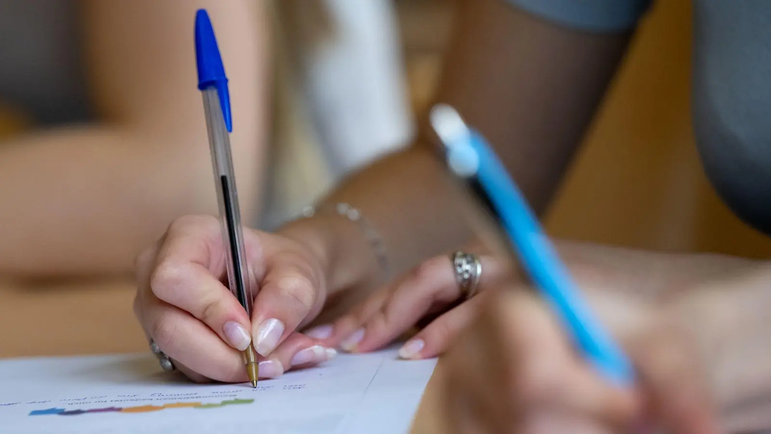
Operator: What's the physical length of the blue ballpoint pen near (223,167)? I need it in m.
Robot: In real life, the blue ballpoint pen near (223,167) is about 0.150 m long.
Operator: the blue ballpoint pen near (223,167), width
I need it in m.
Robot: Side to side, the width of the blue ballpoint pen near (223,167) is about 0.007 m.
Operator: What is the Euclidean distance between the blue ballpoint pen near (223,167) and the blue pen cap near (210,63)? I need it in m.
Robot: Between the blue ballpoint pen near (223,167) and the blue pen cap near (210,63), the distance is 0.041 m.
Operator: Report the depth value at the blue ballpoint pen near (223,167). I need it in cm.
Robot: The range from the camera to the blue ballpoint pen near (223,167) is 43.3 cm.
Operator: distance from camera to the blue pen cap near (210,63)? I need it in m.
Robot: Looking through the camera, the blue pen cap near (210,63) is about 0.428 m away.
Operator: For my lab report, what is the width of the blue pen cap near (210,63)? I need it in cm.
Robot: From the image, the width of the blue pen cap near (210,63) is estimated at 1.0 cm.
